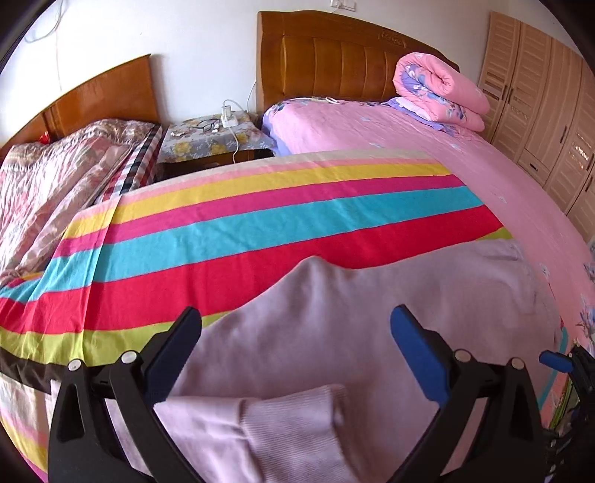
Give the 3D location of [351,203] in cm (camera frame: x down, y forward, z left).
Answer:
(-5.9, 31.7, -7.9)

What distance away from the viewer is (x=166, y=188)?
32.2 cm

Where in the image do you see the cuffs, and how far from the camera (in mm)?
(293,420), 111 mm

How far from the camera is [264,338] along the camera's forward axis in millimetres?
176

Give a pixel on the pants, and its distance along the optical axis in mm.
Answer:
[353, 323], 194 mm

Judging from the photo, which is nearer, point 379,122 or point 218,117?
point 379,122

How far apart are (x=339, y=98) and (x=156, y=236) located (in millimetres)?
1355

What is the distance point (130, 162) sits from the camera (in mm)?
755

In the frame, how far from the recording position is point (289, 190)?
32.7 centimetres

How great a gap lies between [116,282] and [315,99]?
1261 millimetres

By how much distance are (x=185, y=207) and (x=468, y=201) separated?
505 mm

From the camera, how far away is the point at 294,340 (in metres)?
0.179

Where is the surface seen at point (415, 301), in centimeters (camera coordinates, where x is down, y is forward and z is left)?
(5.8, 20.9, -12.2)

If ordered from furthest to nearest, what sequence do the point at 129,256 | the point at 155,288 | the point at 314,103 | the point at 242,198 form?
the point at 314,103, the point at 242,198, the point at 129,256, the point at 155,288

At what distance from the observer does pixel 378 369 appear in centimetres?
16.8

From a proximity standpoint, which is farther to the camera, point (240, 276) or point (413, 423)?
point (240, 276)

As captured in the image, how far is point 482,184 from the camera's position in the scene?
0.637 meters

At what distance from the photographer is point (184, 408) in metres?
0.113

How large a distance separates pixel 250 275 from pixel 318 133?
2.278 ft
